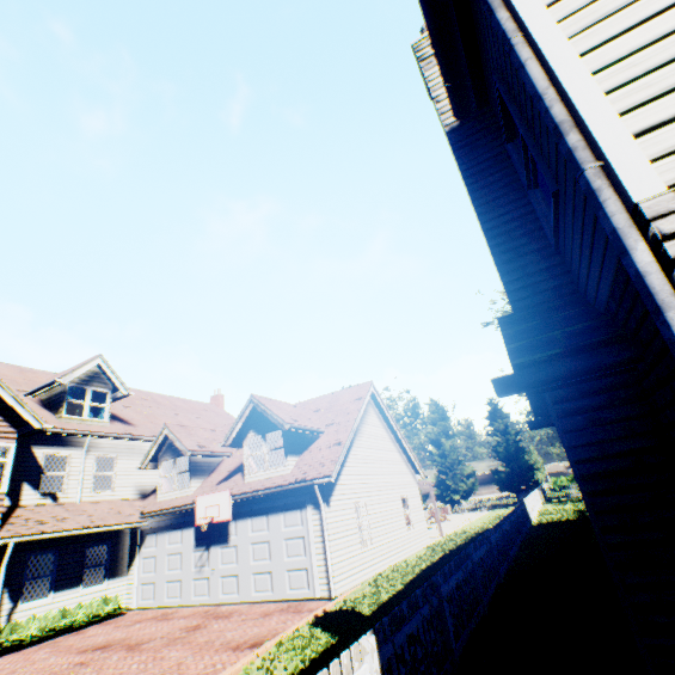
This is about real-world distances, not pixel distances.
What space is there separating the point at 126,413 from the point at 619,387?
2196 cm

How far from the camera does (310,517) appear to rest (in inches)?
508

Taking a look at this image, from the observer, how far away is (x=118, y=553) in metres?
16.1

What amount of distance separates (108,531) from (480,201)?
739 inches

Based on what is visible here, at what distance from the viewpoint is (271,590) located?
1284cm

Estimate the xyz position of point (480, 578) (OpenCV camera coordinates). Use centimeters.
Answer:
(320, 540, 859)

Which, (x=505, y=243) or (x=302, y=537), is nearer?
(x=505, y=243)

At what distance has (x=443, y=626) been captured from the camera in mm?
5812

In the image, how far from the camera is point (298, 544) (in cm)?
1287

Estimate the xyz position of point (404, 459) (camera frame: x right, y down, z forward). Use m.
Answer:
(3.62, 6.62, 20.78)

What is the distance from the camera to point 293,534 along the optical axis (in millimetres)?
13060

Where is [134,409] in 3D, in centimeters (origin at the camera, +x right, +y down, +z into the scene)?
(-1134, 401, 2129)

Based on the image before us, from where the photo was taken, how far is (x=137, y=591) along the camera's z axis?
615 inches

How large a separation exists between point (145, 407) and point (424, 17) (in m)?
23.3

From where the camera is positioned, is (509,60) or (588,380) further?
(509,60)

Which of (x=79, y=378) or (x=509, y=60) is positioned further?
(x=79, y=378)

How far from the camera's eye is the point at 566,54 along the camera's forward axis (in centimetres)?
219

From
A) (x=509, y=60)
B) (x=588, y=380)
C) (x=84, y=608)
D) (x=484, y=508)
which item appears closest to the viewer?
(x=588, y=380)

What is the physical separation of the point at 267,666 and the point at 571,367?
825 cm

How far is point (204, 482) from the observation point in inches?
649

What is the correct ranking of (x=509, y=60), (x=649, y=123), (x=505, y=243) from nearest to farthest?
1. (x=649, y=123)
2. (x=509, y=60)
3. (x=505, y=243)

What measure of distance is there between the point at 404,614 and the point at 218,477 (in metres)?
13.2

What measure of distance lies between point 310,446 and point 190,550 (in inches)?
241
